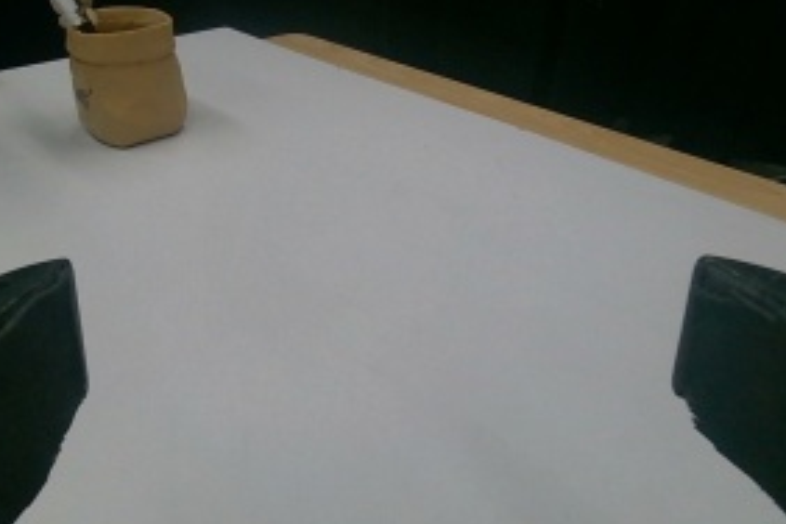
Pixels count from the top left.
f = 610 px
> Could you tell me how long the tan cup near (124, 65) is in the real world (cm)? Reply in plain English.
9.9 cm, roughly.
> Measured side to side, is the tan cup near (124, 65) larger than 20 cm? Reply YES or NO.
NO
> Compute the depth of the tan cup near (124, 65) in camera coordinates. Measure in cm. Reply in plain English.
The tan cup near (124, 65) sits about 38.9 cm away.
